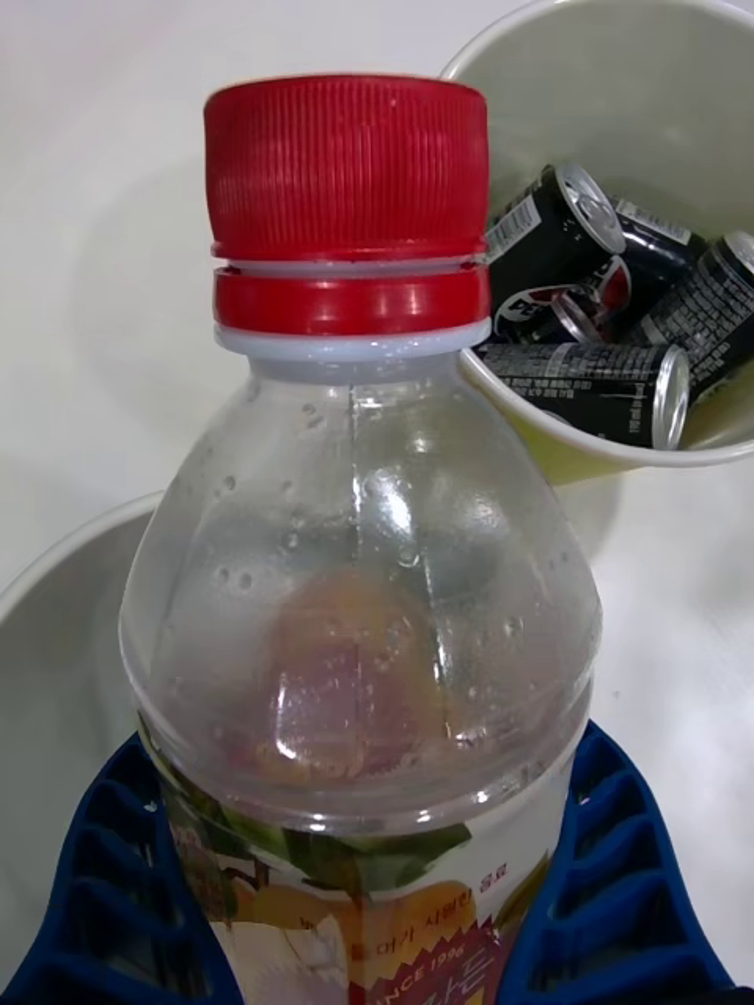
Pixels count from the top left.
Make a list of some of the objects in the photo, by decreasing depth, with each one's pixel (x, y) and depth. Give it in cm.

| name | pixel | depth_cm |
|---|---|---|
| black can | [658, 253] | 32.2 |
| black can | [566, 322] | 32.1 |
| white bucket | [652, 98] | 30.8 |
| black can | [563, 228] | 30.1 |
| black can | [709, 313] | 28.6 |
| black can | [633, 396] | 26.3 |

